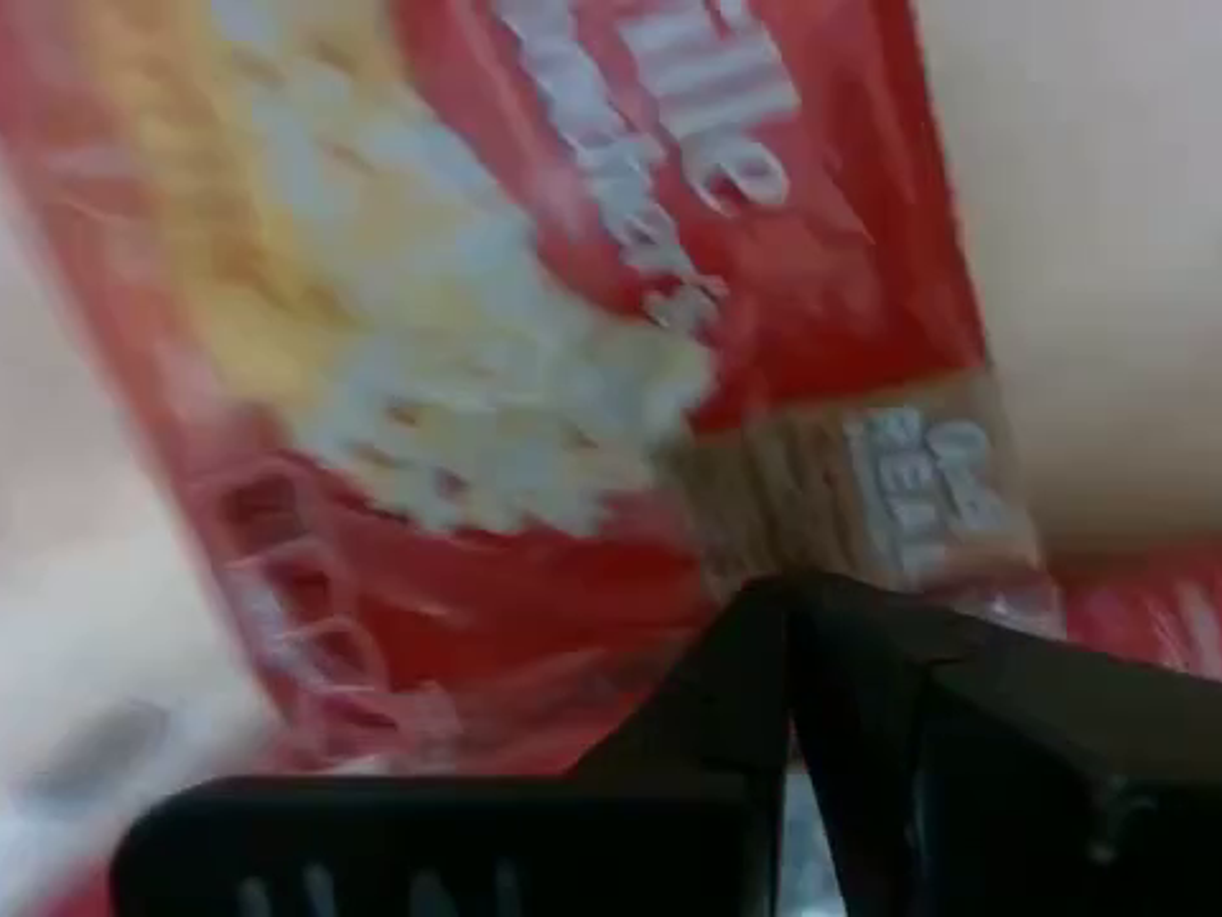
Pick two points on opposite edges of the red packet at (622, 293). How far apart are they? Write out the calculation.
Real size ≈ 10.2 cm
Opposite edges: (136, 411), (953, 213)
Size in the image = √((953 - 136)² + (411 - 213)²) = 841 px
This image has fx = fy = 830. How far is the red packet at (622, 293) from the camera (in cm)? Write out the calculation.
Depth = focal length · real size / size in the image = 830 · 10.2 / 841 = 10.1 cm
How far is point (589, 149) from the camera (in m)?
0.092
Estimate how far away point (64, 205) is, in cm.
9.6
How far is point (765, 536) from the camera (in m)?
0.104
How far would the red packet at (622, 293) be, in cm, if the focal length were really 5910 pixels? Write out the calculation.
Depth = focal length · real size / size in the image = 5910 · 10.2 / 841 = 71.7 cm
